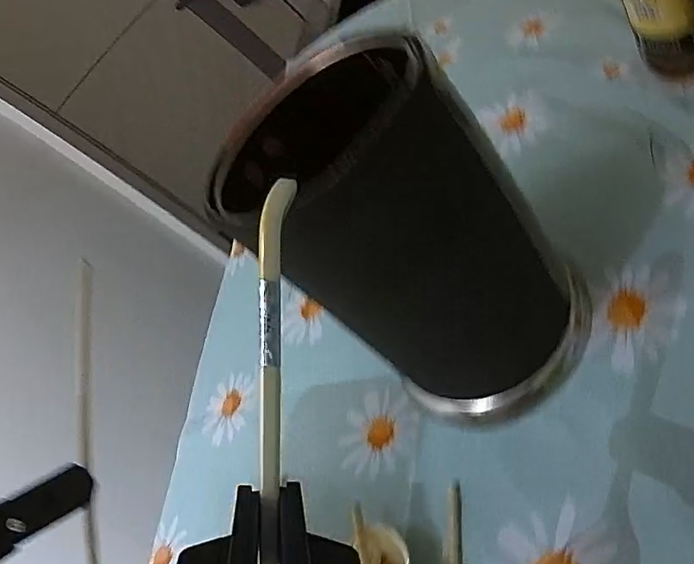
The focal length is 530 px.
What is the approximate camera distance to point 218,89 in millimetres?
1396

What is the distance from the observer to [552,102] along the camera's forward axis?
35.8 centimetres

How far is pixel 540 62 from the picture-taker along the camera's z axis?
391mm

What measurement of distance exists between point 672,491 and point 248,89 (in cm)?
142.0

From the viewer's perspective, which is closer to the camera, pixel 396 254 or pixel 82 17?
pixel 396 254

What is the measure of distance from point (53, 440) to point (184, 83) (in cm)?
108.2

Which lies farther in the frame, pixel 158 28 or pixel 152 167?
pixel 152 167

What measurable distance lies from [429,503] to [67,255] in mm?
1534

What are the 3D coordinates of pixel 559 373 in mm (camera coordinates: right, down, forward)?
(107, 41, 245)

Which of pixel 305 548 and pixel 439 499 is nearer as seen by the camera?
pixel 305 548

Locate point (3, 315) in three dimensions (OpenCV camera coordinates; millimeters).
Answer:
(-952, 64, 1248)

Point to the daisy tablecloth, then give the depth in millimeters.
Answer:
[656,533], 175 millimeters

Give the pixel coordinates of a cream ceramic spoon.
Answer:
(269,335)

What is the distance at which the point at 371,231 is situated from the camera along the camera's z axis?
6.78 inches

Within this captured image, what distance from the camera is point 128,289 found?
162.6cm

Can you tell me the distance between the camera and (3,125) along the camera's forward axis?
1.385 m

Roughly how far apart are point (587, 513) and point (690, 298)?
116 mm

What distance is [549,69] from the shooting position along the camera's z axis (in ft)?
1.251

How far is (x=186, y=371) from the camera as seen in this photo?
5.654 feet
